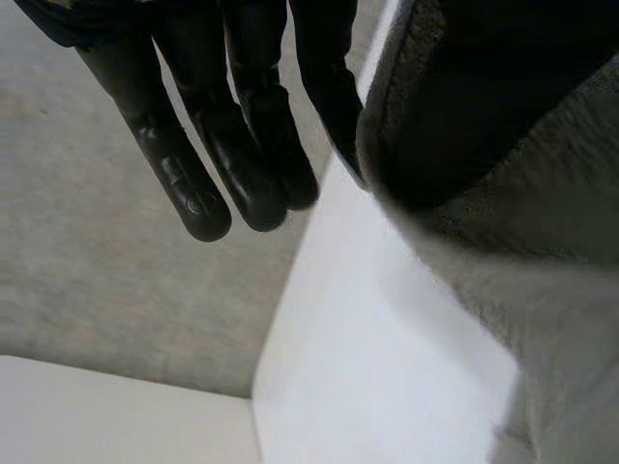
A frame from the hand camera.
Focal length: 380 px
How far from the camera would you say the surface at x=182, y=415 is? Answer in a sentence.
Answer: Looking through the camera, the surface at x=182, y=415 is about 0.506 m away.
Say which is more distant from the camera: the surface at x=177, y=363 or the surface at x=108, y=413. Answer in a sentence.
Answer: Of the surface at x=177, y=363 and the surface at x=108, y=413, the camera is farther from the surface at x=177, y=363.
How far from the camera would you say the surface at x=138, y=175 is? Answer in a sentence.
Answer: The distance between the lens and the surface at x=138, y=175 is 0.515 m.
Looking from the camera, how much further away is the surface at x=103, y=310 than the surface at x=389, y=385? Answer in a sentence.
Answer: The difference in camera distance, the surface at x=103, y=310 minus the surface at x=389, y=385, is 0.268 m.
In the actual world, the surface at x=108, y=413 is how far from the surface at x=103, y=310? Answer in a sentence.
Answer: The real-world distance between the surface at x=108, y=413 and the surface at x=103, y=310 is approximately 0.139 m.
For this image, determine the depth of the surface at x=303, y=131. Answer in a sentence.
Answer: The surface at x=303, y=131 is at a depth of 0.563 m.
